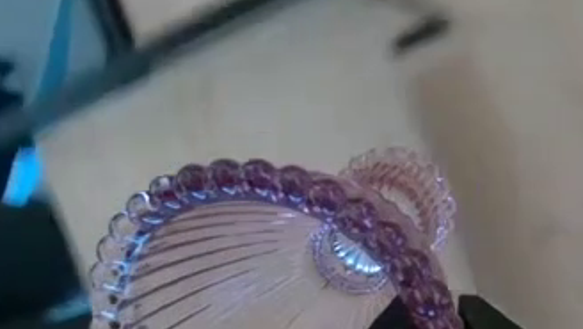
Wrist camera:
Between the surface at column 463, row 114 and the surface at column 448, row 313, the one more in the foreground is the surface at column 448, row 313.
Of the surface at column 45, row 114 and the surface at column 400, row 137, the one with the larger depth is the surface at column 45, row 114.
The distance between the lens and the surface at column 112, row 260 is 112 mm.
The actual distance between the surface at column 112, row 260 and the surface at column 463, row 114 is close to 291 mm.
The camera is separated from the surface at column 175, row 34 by 239 mm.
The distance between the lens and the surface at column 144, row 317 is 118 mm.
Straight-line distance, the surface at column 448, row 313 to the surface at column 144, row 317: 64 mm.
